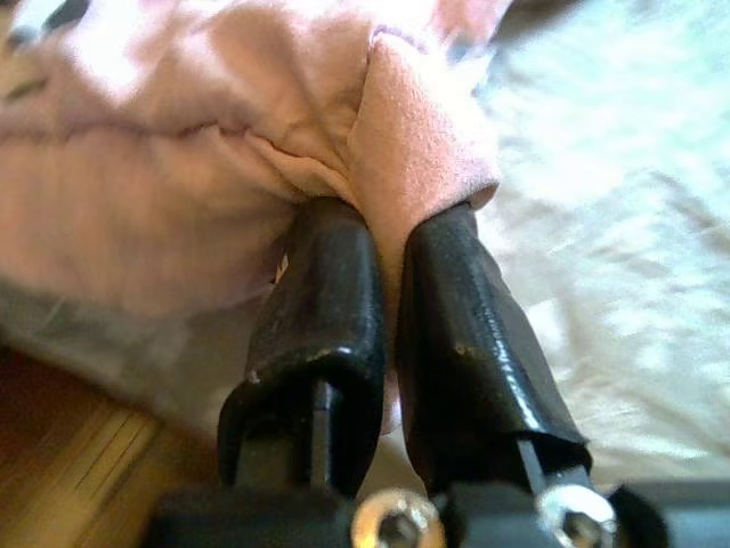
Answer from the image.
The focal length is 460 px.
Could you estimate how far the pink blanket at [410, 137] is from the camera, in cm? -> 7.1
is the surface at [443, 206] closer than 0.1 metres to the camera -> yep
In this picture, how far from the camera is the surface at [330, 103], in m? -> 0.077
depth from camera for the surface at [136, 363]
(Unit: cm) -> 26.7
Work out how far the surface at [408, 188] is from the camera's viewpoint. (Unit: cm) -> 6.9
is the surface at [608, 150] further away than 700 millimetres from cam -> nope
